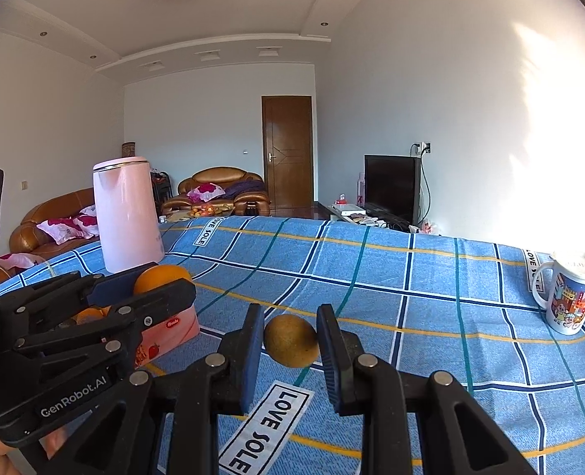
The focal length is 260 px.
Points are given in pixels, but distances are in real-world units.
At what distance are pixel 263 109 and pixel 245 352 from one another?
4585 mm

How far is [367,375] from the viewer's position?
0.225 ft

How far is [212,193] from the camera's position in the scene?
343.6cm

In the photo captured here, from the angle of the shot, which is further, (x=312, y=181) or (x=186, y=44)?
(x=312, y=181)

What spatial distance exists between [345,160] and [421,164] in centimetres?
174.8

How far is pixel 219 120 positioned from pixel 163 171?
4.379 feet

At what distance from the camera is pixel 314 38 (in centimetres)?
286.5

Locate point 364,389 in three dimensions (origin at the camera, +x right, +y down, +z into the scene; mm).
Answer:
(22, 46, 66)

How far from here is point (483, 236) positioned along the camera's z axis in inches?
41.53

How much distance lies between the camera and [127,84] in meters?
3.356

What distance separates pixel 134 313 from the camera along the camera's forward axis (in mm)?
98

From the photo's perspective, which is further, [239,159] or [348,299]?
[239,159]

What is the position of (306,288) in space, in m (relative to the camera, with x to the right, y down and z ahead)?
(0.020, 0.071, 0.353)

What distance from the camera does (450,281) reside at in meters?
0.314

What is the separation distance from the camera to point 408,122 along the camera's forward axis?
1635 millimetres

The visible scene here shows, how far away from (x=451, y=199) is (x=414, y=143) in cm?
55.6

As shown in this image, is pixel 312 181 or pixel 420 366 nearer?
pixel 420 366
